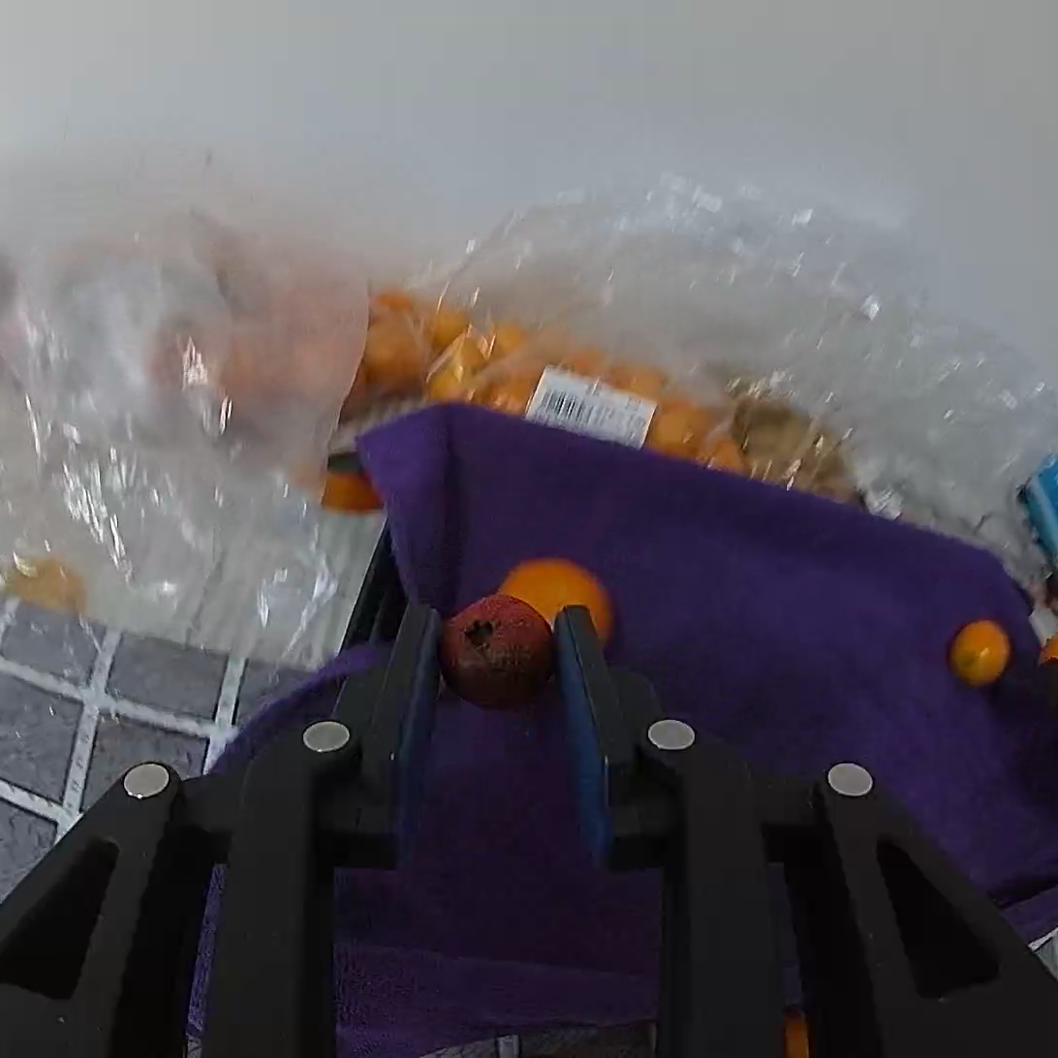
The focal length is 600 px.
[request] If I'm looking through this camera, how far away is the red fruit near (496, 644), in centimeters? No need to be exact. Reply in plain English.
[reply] The estimated depth of the red fruit near (496, 644) from the camera is 11cm.
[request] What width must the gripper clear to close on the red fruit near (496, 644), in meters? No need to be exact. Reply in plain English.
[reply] In reality, the red fruit near (496, 644) is 0.02m wide.
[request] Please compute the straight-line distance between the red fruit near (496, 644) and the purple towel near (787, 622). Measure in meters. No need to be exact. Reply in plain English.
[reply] The purple towel near (787, 622) lies at a distance from the red fruit near (496, 644) of about 0.18m.
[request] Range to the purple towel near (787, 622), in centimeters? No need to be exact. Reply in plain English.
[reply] Looking through the camera, the purple towel near (787, 622) is about 23cm away.
